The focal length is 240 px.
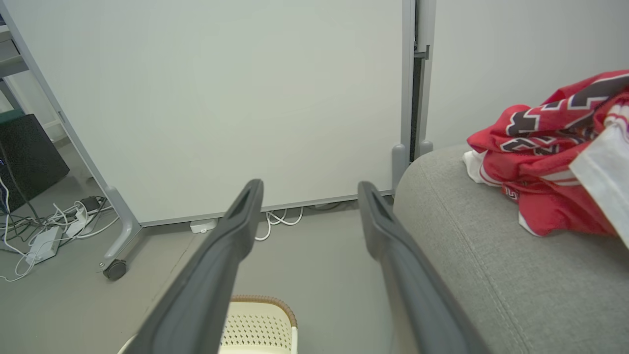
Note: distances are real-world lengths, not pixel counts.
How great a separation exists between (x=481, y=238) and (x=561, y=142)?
12.3 cm

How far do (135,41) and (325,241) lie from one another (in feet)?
2.477

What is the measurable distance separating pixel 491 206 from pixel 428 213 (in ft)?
0.268

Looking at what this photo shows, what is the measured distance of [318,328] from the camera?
1.788 feet

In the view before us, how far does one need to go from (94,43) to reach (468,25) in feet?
3.066

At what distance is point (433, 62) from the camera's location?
2.009 ft

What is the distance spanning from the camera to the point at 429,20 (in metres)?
0.566

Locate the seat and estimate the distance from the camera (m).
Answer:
[481,265], 0.243 m

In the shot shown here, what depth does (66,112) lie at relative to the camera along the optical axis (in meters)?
0.673

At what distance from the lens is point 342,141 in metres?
0.724

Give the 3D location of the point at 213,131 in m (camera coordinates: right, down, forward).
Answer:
(-0.289, -0.129, 0.704)

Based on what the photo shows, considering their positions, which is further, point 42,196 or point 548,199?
point 42,196

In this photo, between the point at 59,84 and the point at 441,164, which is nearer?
the point at 441,164

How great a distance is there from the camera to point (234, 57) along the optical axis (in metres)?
0.608

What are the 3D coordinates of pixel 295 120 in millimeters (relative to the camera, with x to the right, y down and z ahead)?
(-47, -156, 690)

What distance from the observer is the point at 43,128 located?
5.444 ft

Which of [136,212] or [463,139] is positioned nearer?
[463,139]

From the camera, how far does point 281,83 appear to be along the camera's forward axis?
64.0 cm
